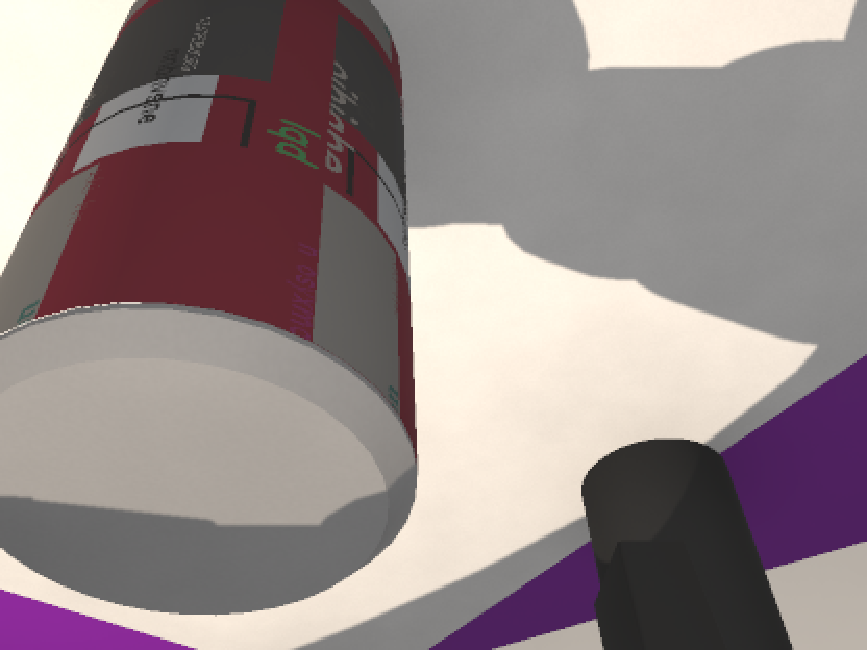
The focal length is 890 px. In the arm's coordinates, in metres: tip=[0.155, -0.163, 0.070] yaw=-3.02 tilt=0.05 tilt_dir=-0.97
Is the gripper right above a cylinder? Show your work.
Cylinder: at (713, 532)
Going straight down, the gripper lands at: (290, 540)
Error right in the image ≈ 0.116 m
Error up in the image ≈ -0.124 m
Image right, in the arm's axes = (cos(yaw), sin(yaw)) = (cos(-3.02), sin(-3.02)) = (-0.993, -0.121)
Image up, in the arm's axes = (-sin(yaw), cos(yaw)) = (0.121, -0.993)
Move = error right × image right + error up × image up = 0.116 × (-0.993, -0.121) + (-0.124) × (0.121, -0.993) = (-0.130, 0.109) m
New position = tip + move = (0.155, -0.163) + (-0.130, 0.109) = (0.025, -0.054) m
Distance to move = √((-0.130)² + 0.109²) = 0.170 m
Lined up (within 0.02 m)? 0.170 ≥ 0.02, so no
